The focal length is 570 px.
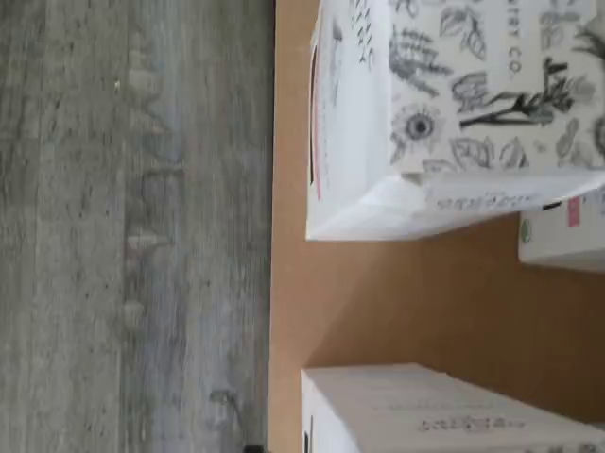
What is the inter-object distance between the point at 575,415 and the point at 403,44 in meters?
0.26

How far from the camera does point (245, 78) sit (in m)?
0.40

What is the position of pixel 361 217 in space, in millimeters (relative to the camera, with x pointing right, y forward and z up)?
(19, 217, 7)

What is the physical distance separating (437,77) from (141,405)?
30.3 centimetres

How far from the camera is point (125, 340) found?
0.37 metres

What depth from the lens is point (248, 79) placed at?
0.40 metres

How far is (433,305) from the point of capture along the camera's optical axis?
1.065ft

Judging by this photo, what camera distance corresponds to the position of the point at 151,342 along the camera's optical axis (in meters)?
0.37

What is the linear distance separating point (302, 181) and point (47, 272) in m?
0.18

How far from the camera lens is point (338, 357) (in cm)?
31.8

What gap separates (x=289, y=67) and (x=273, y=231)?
97 mm

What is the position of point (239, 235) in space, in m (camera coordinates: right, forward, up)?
(-0.049, 0.389, 0.001)

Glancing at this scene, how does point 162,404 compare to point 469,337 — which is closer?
point 469,337

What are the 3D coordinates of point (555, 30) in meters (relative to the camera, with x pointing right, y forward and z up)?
(0.063, 0.148, 0.053)

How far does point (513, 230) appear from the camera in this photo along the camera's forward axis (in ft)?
1.09

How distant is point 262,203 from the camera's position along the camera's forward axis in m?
0.39

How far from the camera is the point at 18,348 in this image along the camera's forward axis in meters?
0.36

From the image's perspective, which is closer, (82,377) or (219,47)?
(82,377)

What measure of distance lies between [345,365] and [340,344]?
1.2 centimetres

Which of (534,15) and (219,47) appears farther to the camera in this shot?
(219,47)

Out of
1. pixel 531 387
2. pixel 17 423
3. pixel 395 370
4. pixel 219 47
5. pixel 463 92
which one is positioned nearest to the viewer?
pixel 463 92

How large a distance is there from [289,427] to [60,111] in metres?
0.25

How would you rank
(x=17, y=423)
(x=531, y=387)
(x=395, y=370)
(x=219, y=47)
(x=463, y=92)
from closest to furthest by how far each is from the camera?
(x=463, y=92)
(x=395, y=370)
(x=531, y=387)
(x=17, y=423)
(x=219, y=47)
